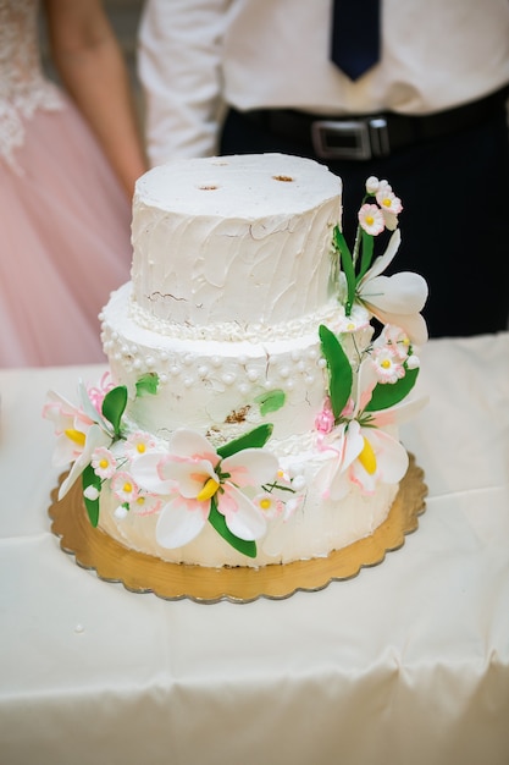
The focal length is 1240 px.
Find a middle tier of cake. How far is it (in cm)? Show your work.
Pixel: (223, 372)
Endpoints: (111, 367), (355, 364)
Size in pixels = √((355 - 111)² + (367 - 364)²) = 244 px
Physical size ≈ 19.5 cm
Distance from the camera = focal length × physical size / size in pixels = 1240 × 19.5 / 244 = 99.1 cm
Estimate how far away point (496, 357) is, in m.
1.352
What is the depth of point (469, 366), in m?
1.336
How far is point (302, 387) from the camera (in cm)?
99.4
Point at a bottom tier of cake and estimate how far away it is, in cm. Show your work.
Pixel: (282, 530)
Endpoints: (106, 533), (389, 508)
Size in pixels = √((389 - 106)² + (533 - 508)²) = 284 px
Physical size ≈ 23.7 cm
Distance from the camera = focal length × physical size / size in pixels = 1240 × 23.7 / 284 = 103.5 cm
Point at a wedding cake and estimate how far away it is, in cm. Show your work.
Pixel: (249, 370)
Endpoints: (202, 565), (300, 158)
Size in pixels = √((300 - 202)² + (565 - 158)²) = 419 px
Physical size ≈ 33.7 cm
Distance from the camera = focal length × physical size / size in pixels = 1240 × 33.7 / 419 = 99.7 cm
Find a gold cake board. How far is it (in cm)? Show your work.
Pixel: (239, 576)
Endpoints: (64, 550), (400, 546)
Size in pixels = √((400 - 64)² + (550 - 546)²) = 336 px
Physical size ≈ 28.1 cm
Distance from the camera = focal length × physical size / size in pixels = 1240 × 28.1 / 336 = 103.7 cm
